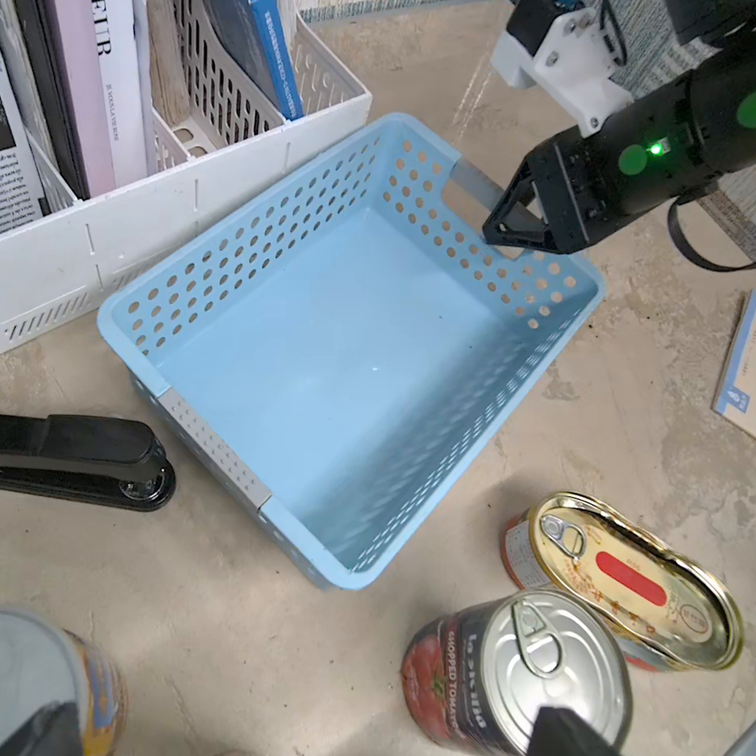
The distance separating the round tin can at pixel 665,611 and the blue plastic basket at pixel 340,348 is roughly 274 mm.
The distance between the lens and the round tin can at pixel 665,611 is 335 mm.
